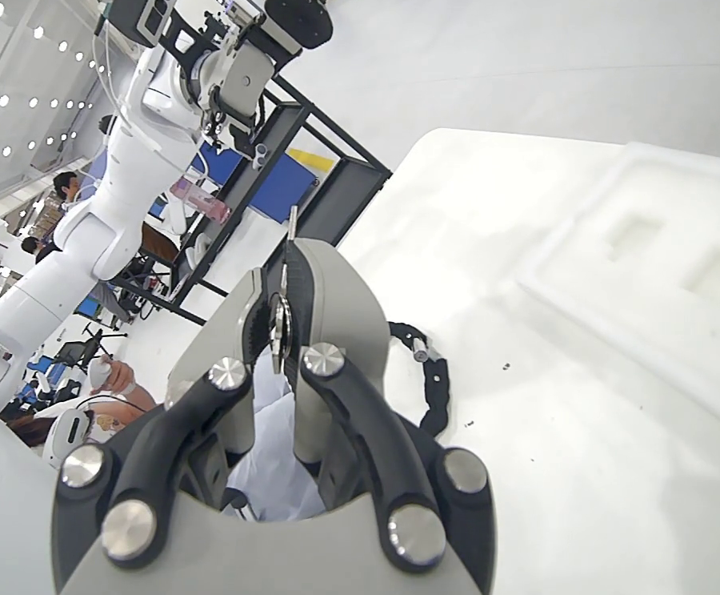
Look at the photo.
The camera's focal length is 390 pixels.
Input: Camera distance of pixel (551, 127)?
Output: Around 1418 millimeters
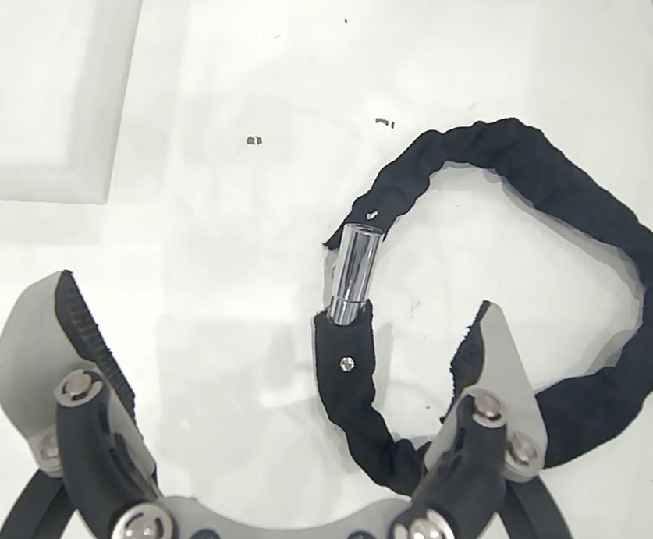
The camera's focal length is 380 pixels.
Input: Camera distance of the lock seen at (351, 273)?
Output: Around 179 millimeters
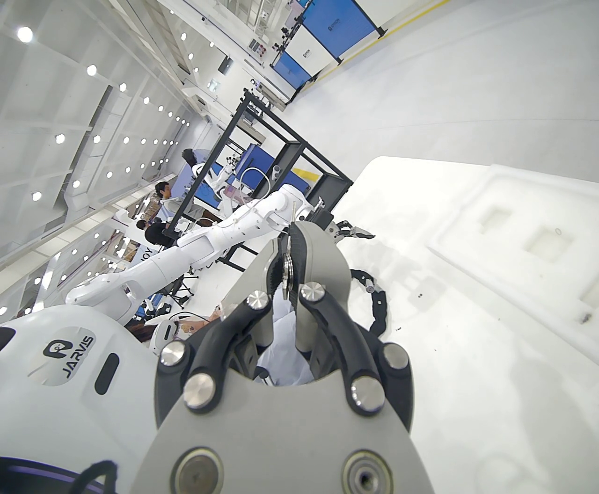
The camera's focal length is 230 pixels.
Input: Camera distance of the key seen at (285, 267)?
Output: Around 115 millimeters
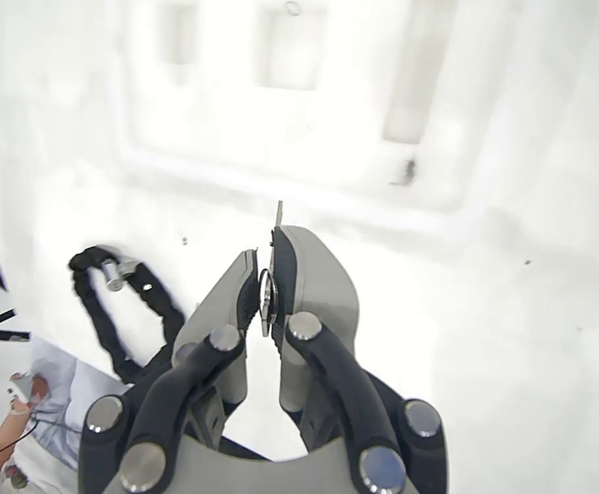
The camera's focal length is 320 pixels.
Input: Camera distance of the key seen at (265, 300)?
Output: Around 112 millimeters
